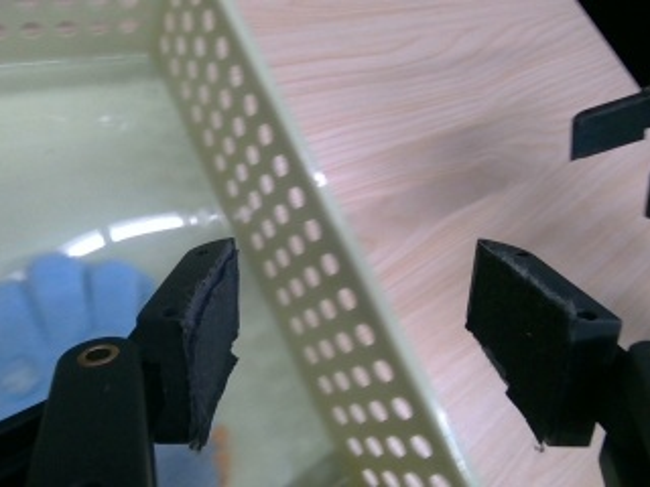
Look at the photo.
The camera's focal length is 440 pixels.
What is the Euclidean distance between the spot at pixel [289, 161] and the spot at pixel [618, 279]?
(A) 78 inches
(B) 13 inches
(C) 23 inches
(D) 43 inches
(B)

What's the extra depth of the spot at pixel [618, 279] beyond the spot at pixel [131, 76]?
(A) 21 inches
(B) 10 inches
(C) 43 inches
(D) 5 inches
(D)

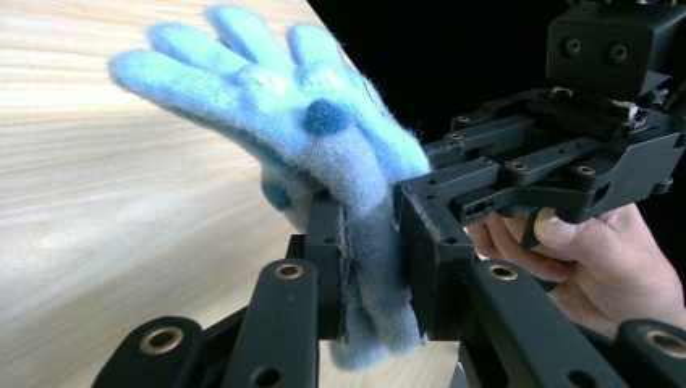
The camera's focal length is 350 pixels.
What is the Euclidean distance between the spot at pixel [457, 215] and the spot at pixel [41, 162]?
(A) 17 inches
(B) 4 inches
(C) 8 inches
(C)

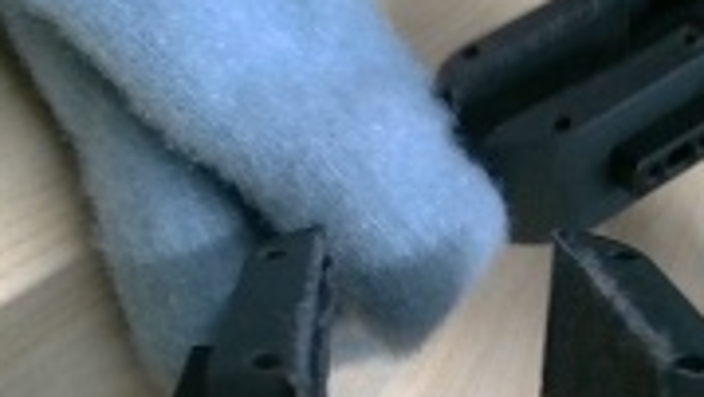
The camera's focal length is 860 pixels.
What is the Euclidean distance between the spot at pixel [670, 151] and the spot at pixel [182, 29]? Give it in inches.
3 inches

